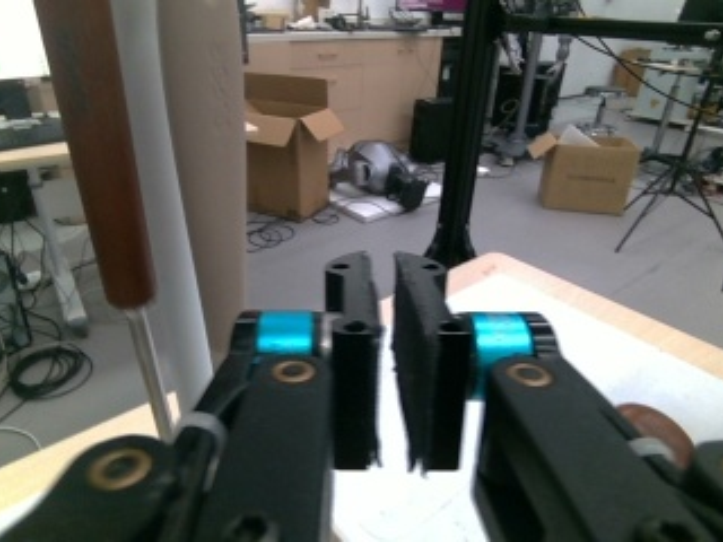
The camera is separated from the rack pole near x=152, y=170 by 17 cm.
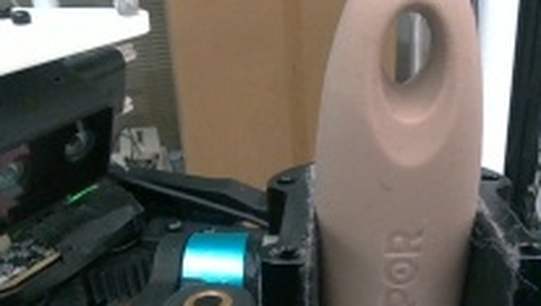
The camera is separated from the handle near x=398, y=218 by 8 cm.
